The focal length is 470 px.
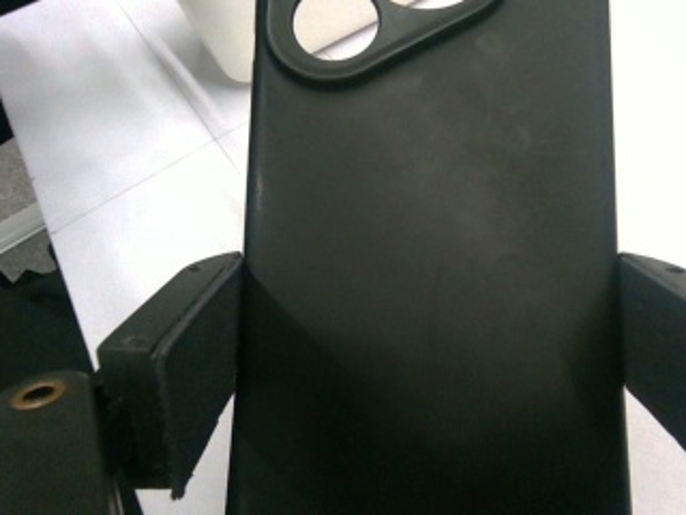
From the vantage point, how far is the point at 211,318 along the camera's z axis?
73 mm

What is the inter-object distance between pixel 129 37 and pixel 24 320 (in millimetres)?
217

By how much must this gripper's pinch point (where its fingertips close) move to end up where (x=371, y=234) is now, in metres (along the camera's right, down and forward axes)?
(-0.013, -0.010, -0.031)

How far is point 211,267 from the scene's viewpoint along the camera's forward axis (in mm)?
83

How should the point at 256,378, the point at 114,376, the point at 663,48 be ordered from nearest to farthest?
the point at 114,376 → the point at 256,378 → the point at 663,48

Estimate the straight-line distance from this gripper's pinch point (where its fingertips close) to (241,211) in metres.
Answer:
0.167

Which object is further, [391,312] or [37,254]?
[37,254]

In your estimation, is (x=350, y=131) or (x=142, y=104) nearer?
(x=350, y=131)

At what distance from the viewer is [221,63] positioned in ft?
0.967

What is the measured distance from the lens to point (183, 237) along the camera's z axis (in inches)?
10.13

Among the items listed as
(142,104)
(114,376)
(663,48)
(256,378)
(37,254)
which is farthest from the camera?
(37,254)

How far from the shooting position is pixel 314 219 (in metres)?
0.082

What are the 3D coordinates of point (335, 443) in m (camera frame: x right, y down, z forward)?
(-0.001, 0.031, 0.078)

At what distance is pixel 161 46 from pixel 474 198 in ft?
1.122

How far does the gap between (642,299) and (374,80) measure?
0.059 m

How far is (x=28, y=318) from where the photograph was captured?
29.3cm

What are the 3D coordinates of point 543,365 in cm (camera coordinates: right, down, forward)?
(3.4, 1.8, 7.5)

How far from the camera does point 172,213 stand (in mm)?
267

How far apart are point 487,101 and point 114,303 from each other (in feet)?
0.726

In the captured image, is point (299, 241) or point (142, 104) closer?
point (299, 241)

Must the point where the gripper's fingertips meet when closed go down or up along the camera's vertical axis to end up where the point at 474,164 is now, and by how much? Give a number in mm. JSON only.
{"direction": "up", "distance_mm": 23}

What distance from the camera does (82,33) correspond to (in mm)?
377

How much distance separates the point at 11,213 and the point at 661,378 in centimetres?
156.4

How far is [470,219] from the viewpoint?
0.258 feet

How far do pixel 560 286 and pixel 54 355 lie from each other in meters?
0.289

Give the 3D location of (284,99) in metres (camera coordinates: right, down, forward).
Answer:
(-0.010, -0.028, 0.084)

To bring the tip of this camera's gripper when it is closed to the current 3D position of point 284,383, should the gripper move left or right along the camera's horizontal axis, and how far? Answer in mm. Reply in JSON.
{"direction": "left", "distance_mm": 28}
